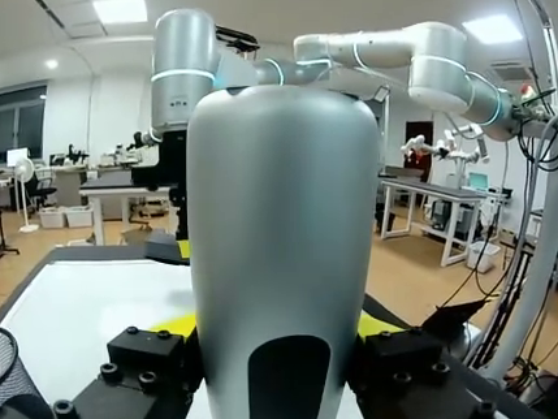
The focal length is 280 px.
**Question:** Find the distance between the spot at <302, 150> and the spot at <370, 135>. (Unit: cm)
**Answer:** 2.1 cm

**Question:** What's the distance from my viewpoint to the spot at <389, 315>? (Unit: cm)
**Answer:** 40.4 cm

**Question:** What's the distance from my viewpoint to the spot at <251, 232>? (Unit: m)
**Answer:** 0.065 m

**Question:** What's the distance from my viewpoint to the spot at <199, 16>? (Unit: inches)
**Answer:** 12.7 in

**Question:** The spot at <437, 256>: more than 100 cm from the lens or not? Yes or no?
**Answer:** yes

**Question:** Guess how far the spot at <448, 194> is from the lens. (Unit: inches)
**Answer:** 98.3 in

